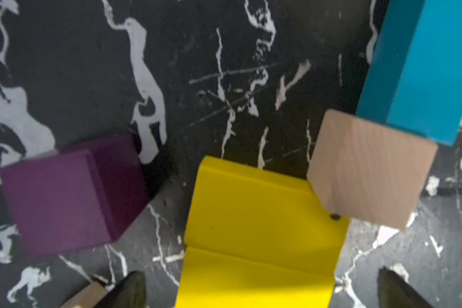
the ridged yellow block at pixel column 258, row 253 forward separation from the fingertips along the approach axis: 1.0 cm
